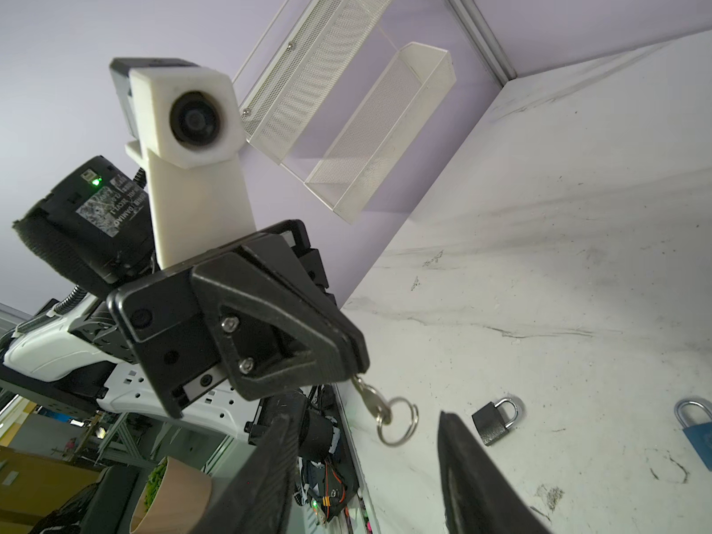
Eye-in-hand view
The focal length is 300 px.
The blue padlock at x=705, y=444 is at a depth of 20.4cm.
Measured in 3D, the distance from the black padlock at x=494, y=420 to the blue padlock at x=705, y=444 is 15.3cm.
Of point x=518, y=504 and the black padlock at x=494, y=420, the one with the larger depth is the black padlock at x=494, y=420.
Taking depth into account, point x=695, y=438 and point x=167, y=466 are 88.8cm apart.
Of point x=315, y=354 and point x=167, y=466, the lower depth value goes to point x=315, y=354.
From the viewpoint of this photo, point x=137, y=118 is 11.4cm away.
